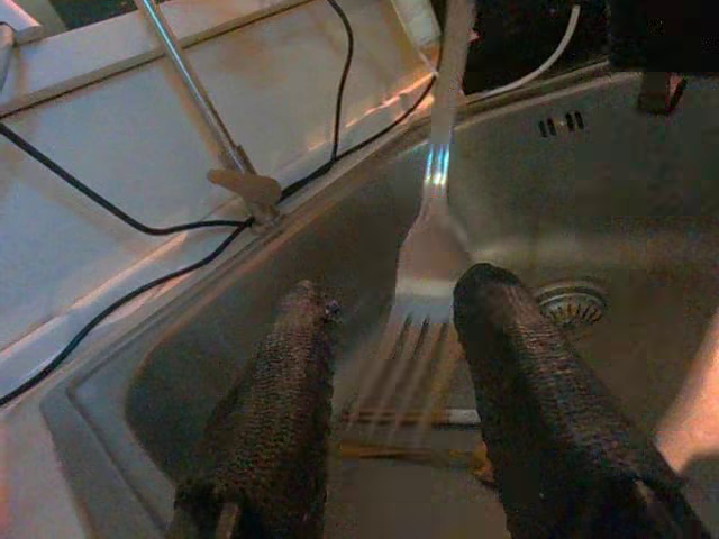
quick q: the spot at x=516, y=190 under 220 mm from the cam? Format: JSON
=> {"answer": false}
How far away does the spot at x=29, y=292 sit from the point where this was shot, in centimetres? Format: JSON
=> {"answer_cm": 40.2}
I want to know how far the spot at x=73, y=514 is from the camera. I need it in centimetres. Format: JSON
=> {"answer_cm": 21.6}
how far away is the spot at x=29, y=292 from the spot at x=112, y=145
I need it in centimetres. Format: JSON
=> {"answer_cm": 15.5}
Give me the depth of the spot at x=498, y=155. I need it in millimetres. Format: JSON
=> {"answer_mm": 527}
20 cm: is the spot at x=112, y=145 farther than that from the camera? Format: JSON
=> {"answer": true}
